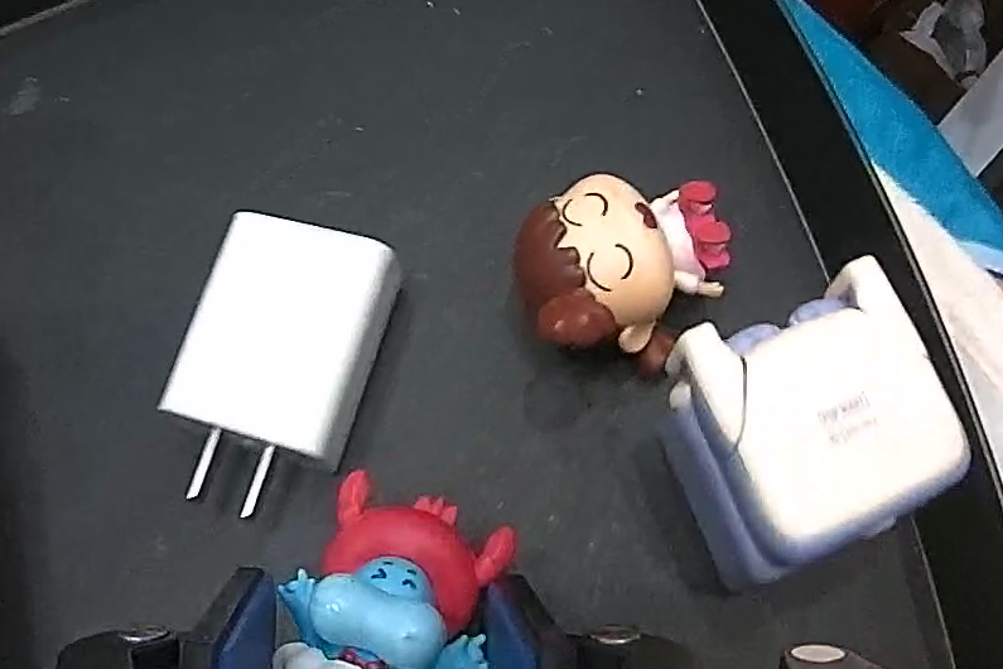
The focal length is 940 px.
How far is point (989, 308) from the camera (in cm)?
18.0
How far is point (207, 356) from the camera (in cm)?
18.9
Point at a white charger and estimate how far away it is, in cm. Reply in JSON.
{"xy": [281, 342], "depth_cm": 18.7}
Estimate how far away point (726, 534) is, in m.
0.15
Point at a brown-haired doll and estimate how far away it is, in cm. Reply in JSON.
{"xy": [597, 279], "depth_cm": 17.3}
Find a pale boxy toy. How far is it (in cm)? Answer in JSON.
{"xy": [811, 418], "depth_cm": 14.3}
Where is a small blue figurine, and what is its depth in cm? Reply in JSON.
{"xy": [376, 620], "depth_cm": 12.7}
